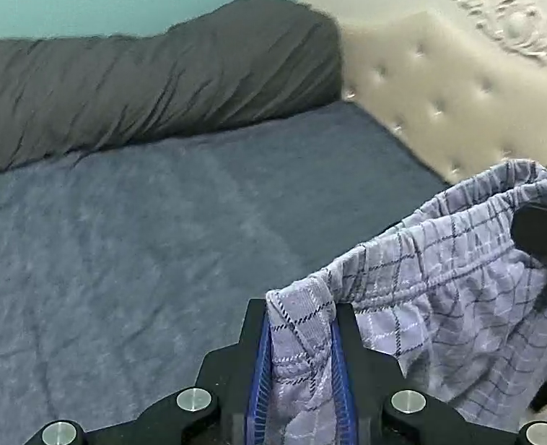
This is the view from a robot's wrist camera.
what's the gap in depth from the spot at pixel (513,249) to the spot at pixel (202,340)
Reply in plain English. The gap is 17.0 in.
Compute the norm of the vector from the spot at pixel (115,320) to the spot at pixel (312,180). Reply in plain English. About 18.4 in.
How much farther from the viewer is the spot at pixel (198,14) than the spot at pixel (167,39)? Reply in plain English. My estimate is 6.2 in.
Where along the depth axis is the spot at pixel (261,337), counting from the camera? Reply in plain English. 4.0 in, roughly.
the depth at the spot at pixel (115,320)? Reply in plain English. Maybe 22.4 in.
